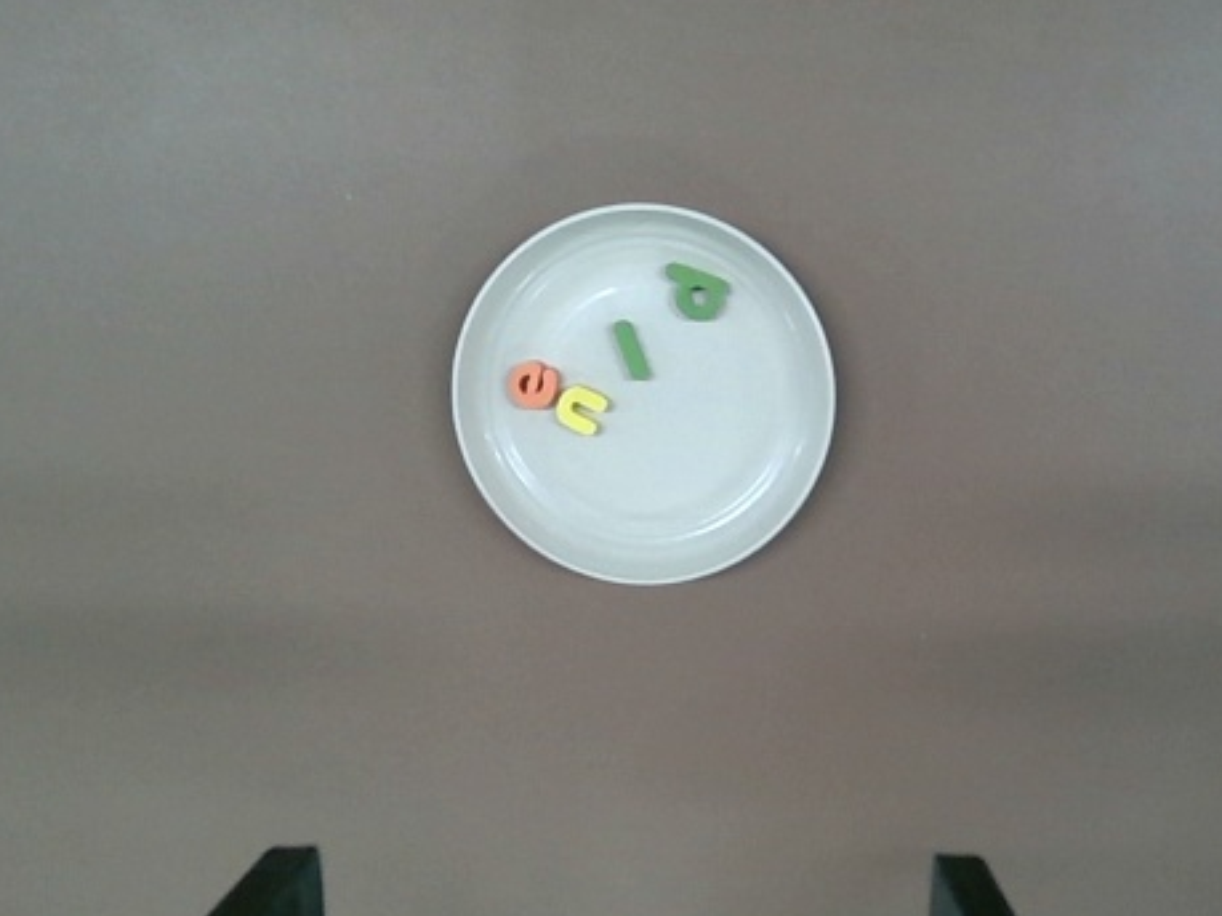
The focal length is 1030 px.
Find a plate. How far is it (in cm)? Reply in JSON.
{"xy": [701, 459], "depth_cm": 56.1}
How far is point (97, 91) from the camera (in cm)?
52.6
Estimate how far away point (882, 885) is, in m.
0.625
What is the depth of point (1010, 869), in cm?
62.0
